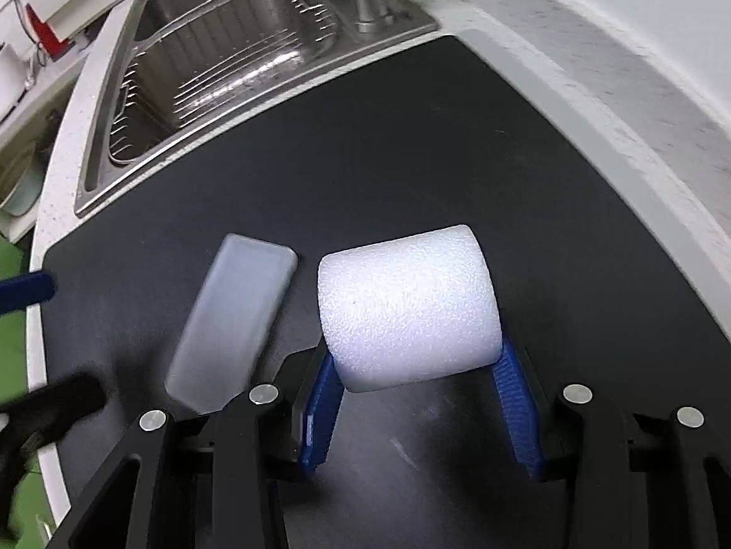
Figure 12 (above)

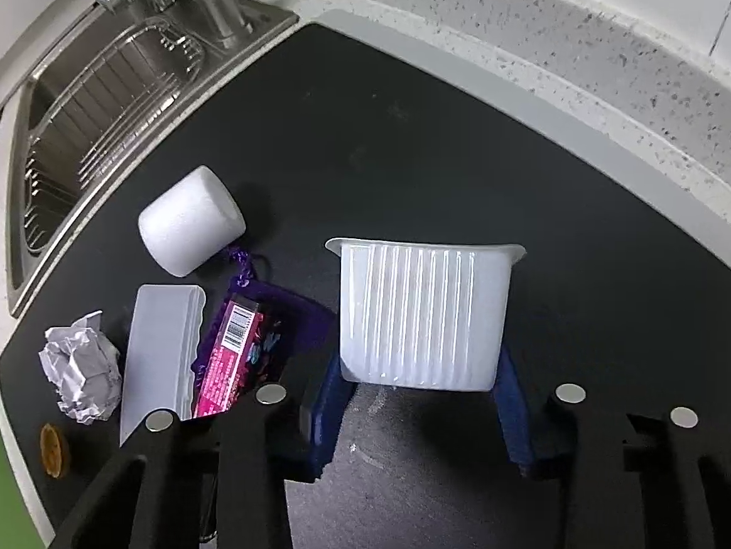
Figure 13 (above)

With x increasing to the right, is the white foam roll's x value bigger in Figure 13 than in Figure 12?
no
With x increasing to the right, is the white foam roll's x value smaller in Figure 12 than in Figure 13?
no
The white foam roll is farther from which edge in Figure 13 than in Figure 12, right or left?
right
